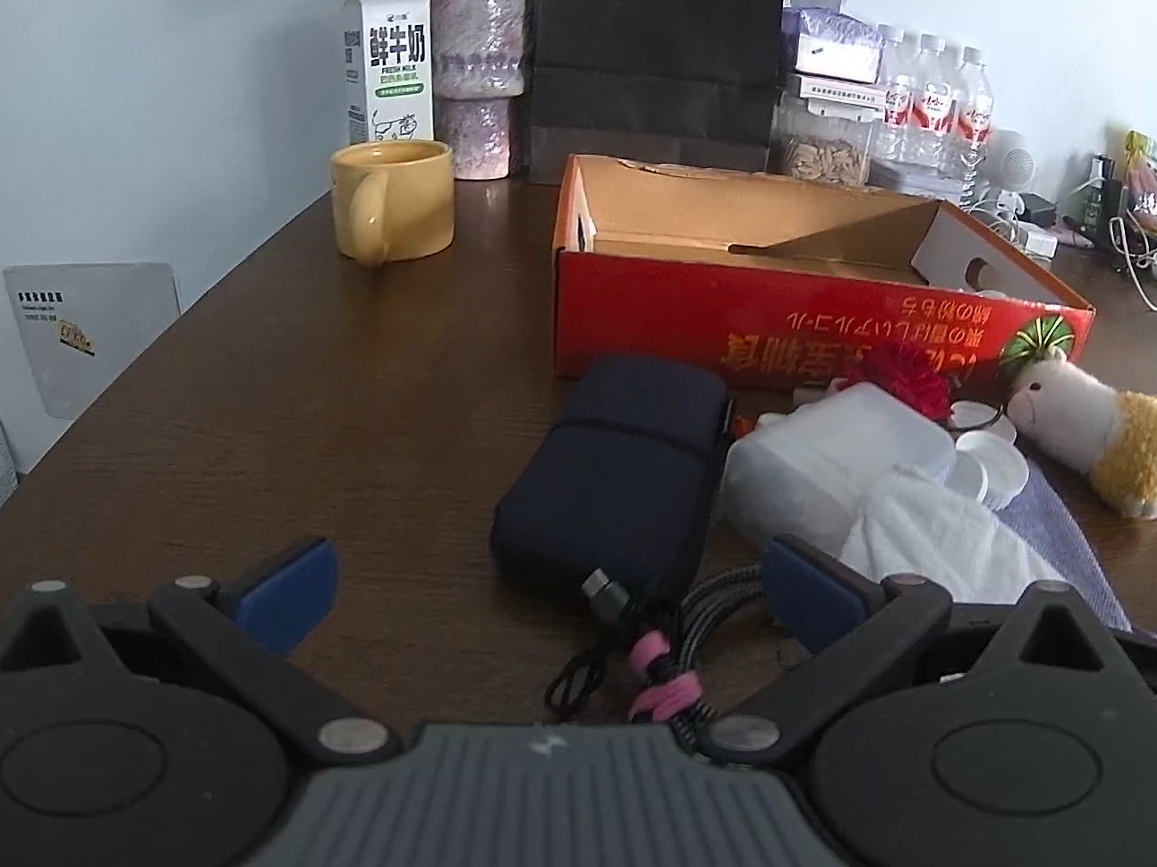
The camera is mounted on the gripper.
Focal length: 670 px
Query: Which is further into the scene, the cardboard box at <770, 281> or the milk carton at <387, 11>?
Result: the milk carton
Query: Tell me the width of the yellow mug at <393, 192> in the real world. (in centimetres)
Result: 9.2 centimetres
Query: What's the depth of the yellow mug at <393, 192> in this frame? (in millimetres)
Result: 459 millimetres
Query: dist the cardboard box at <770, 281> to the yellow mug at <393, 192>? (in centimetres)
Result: 27.9 centimetres
